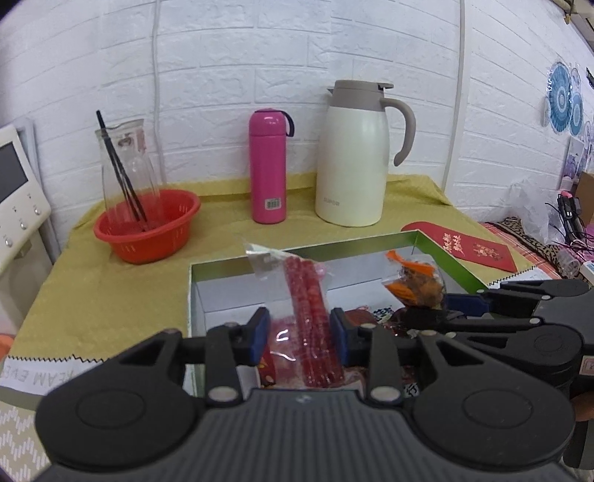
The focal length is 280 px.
Q: How far is the spot at (298, 95) from where the picture was taken (metres)? Answer in a sentence.
A: The camera sees the spot at (298, 95) at a depth of 0.467 meters.
Q: Along the viewing direction, how far away is the spot at (441, 374) (metres)? Answer in a sentence.
A: The spot at (441, 374) has a depth from the camera of 0.063 meters.
Q: Of the spot at (241, 77) and the spot at (429, 300), is the latter farther from the camera?
A: no
